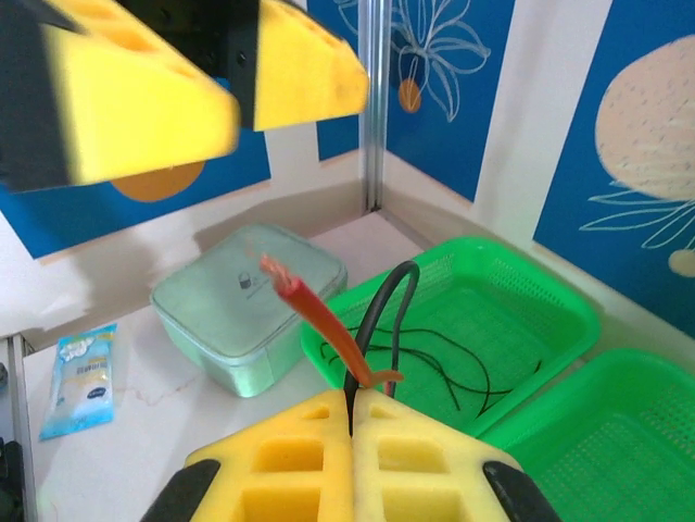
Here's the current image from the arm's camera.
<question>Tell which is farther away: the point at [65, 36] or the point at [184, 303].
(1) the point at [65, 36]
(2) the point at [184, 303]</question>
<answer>2</answer>
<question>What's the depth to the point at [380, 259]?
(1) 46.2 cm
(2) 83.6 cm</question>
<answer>2</answer>
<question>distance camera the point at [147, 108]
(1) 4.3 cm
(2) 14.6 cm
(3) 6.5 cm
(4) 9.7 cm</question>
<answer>4</answer>
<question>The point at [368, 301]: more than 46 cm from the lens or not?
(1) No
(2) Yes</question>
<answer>2</answer>
